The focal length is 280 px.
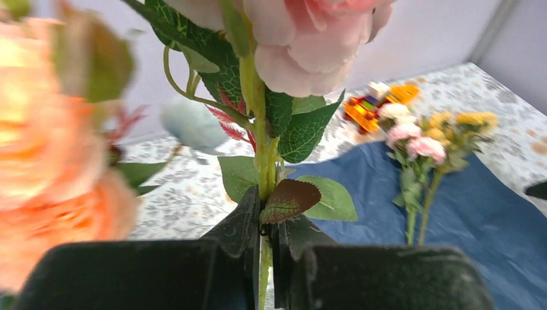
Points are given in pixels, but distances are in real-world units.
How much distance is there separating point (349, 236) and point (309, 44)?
0.533 m

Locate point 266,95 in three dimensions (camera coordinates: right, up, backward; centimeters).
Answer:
(-0.3, 2.1, -9.1)

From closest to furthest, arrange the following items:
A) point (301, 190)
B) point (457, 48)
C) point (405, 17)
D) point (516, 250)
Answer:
1. point (301, 190)
2. point (516, 250)
3. point (405, 17)
4. point (457, 48)

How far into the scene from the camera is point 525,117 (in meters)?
0.737

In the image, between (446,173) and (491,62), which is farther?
(491,62)

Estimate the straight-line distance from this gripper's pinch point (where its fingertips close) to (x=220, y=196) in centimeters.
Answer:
50.0

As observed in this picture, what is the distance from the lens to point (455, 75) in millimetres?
864

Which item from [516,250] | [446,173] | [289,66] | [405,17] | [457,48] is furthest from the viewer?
[457,48]

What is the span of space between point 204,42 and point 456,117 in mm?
740

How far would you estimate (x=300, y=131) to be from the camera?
115 millimetres

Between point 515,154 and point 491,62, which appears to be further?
point 491,62

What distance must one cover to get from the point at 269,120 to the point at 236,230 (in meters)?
0.039

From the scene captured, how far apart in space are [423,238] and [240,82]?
574mm

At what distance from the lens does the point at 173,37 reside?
0.274ft

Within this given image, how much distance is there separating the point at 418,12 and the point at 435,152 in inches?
15.27

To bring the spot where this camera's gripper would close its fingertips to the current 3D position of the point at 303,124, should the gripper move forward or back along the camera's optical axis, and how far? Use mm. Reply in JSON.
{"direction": "back", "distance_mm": 36}

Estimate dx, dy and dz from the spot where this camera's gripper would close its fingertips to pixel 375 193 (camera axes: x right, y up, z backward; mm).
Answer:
(224, -59, -459)

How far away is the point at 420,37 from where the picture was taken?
2.550 ft

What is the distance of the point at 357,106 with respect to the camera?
727mm

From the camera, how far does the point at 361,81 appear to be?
83.8 cm

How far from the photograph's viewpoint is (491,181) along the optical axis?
0.617 metres

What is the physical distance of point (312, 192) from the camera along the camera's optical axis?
9.9cm

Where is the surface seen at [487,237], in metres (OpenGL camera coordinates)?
(0.417, -0.156, -0.537)

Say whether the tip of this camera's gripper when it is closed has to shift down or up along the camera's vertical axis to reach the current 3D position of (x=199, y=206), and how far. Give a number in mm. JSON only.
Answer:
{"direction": "down", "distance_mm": 90}

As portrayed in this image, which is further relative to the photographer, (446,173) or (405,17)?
(405,17)

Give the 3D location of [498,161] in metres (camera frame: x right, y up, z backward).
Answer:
(0.533, -0.009, -0.652)

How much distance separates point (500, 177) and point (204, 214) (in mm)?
670
